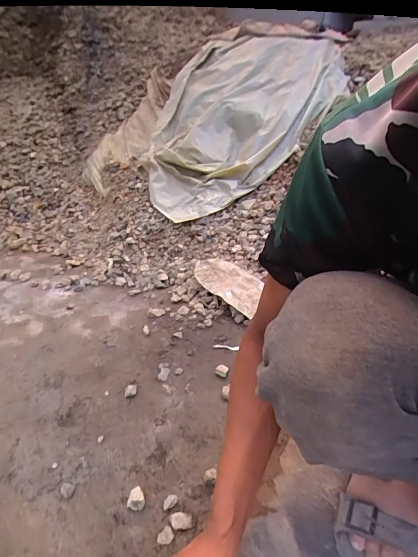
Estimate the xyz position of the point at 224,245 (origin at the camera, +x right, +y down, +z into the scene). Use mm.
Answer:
(48, -102, 1087)

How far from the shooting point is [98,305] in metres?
1.00

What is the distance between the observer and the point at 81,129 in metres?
1.62

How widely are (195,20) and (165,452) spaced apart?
2.23 metres

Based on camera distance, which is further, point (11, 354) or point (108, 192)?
point (108, 192)

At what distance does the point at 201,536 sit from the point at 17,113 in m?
1.91

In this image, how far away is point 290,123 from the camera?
1.22 metres

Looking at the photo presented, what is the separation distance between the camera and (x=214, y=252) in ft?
3.57

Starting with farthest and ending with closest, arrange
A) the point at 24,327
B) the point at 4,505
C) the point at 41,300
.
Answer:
the point at 41,300 → the point at 24,327 → the point at 4,505

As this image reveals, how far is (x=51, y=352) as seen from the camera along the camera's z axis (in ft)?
2.80

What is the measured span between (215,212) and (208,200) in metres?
0.05

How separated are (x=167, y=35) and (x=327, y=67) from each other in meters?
0.91

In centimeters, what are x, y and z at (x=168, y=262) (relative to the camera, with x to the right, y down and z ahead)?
(-13.0, -5.3, 113.9)

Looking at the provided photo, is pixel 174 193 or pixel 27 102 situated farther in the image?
pixel 27 102

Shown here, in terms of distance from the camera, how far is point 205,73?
1.38 meters

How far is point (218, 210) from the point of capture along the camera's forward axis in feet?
3.86

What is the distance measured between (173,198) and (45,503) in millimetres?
912

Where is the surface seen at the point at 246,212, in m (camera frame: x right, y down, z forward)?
(0.123, -0.217, 1.157)

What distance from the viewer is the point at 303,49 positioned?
4.489 feet

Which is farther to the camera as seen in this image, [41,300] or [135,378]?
[41,300]

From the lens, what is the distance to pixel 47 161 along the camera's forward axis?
1.58m

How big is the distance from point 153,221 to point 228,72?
2.190 ft

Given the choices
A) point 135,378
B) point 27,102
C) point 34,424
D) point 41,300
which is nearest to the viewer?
point 34,424
